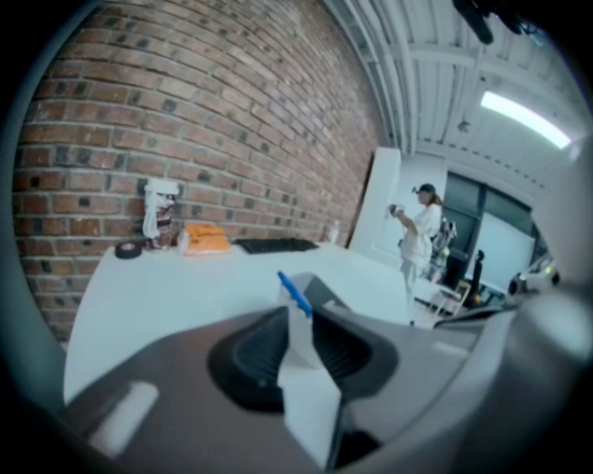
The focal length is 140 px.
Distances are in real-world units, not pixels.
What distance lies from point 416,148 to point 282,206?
2.910 m

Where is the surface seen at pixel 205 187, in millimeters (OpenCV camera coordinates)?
(-291, -161, 394)

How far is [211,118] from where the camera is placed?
0.319m

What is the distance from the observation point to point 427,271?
1.931m

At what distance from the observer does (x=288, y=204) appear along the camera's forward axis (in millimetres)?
700

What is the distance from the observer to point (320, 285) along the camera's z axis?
244 millimetres

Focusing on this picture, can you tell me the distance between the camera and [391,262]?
130.9cm

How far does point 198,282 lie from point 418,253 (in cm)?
137.2

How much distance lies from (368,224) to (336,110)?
3.677ft

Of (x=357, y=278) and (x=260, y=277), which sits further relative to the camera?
(x=357, y=278)

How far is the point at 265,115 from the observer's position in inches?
17.23

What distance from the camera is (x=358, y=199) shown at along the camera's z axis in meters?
1.466

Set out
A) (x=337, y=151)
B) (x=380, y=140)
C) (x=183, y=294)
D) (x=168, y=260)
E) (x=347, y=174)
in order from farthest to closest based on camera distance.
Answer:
(x=380, y=140) → (x=347, y=174) → (x=337, y=151) → (x=168, y=260) → (x=183, y=294)

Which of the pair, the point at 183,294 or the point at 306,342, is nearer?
the point at 306,342

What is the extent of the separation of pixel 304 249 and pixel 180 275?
1.725ft

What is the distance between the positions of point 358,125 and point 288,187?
3.193ft

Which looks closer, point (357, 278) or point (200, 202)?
point (200, 202)

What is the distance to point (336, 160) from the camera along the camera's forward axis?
0.901 m

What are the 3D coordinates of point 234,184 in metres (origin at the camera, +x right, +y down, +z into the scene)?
(-0.222, -0.190, 0.466)

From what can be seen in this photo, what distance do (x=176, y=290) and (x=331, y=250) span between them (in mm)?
797

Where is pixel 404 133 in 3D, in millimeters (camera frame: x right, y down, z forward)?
(1548, -1486, 1441)

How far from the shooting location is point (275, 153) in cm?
53.7

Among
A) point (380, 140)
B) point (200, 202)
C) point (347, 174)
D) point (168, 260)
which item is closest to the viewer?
point (168, 260)
